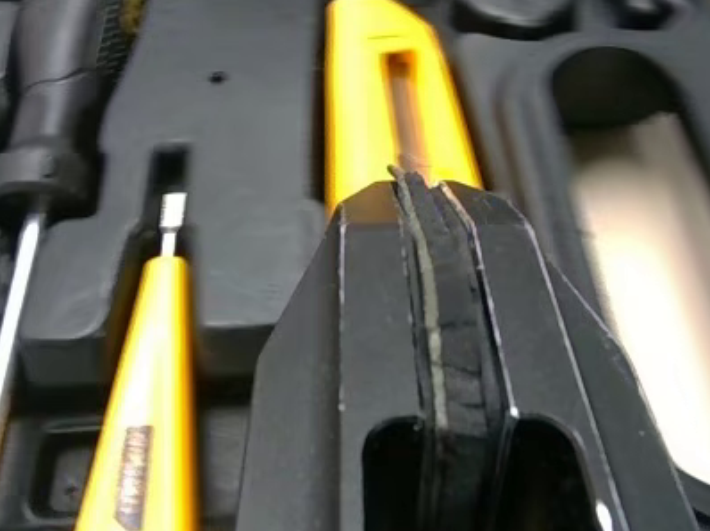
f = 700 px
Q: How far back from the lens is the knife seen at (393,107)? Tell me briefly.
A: Estimated at 13.2 cm.
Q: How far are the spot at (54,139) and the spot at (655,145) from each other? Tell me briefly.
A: They're about 12.3 cm apart.
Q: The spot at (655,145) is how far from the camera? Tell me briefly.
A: Close to 15.0 cm.
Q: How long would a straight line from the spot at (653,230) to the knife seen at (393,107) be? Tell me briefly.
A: Best guess: 6.2 cm.
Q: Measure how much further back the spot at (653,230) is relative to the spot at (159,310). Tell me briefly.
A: The spot at (653,230) is farther by 3.2 cm.
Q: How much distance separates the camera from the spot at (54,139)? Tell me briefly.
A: 12.7 cm, roughly.
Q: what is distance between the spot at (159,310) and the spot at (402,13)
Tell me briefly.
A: ~7.9 cm
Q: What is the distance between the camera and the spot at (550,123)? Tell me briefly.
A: Depth: 12.2 cm.
